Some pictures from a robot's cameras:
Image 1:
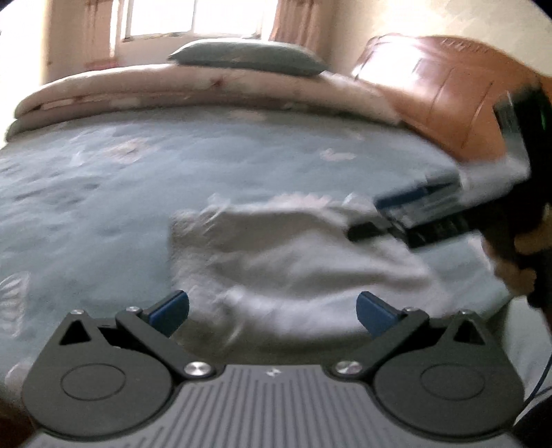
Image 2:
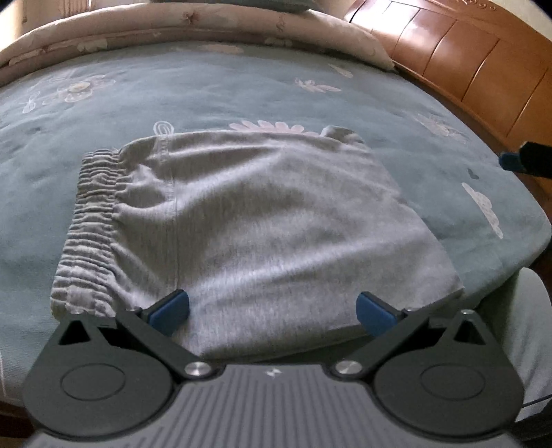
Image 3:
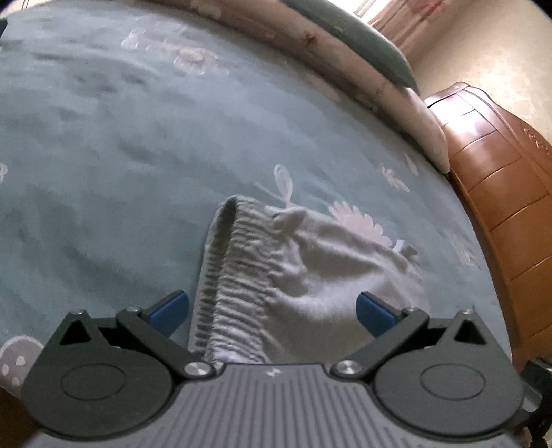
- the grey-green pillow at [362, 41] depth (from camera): 73 centimeters
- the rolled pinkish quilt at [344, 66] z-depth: 75 centimeters
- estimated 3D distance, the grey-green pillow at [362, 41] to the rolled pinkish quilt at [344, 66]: 15 centimeters
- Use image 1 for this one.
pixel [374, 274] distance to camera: 28 centimeters
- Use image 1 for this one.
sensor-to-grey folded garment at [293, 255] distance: 28 centimeters
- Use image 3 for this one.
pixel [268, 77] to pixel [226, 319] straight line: 54 centimeters
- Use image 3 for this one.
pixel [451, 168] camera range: 110 centimeters
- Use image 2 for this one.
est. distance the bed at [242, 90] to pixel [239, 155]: 28 centimeters
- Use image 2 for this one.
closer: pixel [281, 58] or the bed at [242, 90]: The bed at [242, 90]
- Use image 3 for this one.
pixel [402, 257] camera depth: 34 centimeters
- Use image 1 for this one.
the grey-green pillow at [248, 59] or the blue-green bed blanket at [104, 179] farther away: The grey-green pillow
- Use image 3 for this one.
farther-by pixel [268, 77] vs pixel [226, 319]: 36 centimeters
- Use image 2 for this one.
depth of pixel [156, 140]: 21 centimeters
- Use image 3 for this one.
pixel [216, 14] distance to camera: 62 centimeters
